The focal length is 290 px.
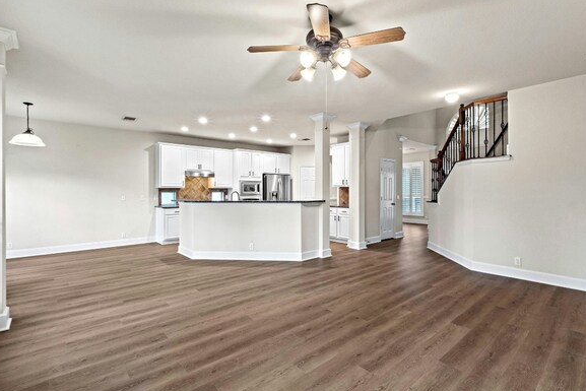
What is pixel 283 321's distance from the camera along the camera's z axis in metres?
2.76

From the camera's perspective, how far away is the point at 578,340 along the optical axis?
7.73 feet

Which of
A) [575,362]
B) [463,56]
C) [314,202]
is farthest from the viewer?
[314,202]

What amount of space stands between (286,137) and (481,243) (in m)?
5.11

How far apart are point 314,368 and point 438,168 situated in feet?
18.7

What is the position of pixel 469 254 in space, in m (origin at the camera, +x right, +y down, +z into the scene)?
(2.84, 0.95, 4.57)

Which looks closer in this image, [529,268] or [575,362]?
[575,362]

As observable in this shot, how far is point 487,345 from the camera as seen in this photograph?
2295mm

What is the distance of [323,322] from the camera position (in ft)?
8.93

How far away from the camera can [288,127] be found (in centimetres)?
654

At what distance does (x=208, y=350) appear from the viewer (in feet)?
7.42

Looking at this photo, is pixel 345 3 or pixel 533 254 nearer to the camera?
pixel 345 3

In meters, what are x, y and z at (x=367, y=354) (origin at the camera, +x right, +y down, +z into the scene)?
(0.57, 1.22, 2.18)

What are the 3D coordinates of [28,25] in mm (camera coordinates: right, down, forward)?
(-2354, -1513, 2595)

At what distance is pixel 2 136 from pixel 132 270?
260 cm

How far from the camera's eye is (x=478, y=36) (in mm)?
2683

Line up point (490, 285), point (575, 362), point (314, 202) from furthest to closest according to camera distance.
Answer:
point (314, 202) → point (490, 285) → point (575, 362)

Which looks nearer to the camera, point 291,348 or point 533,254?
point 291,348

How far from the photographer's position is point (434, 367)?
202cm

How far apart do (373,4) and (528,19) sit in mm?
1385

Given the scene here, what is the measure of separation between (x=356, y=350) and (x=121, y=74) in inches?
160

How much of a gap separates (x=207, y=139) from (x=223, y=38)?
547 cm

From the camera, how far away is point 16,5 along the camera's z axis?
2.31 metres
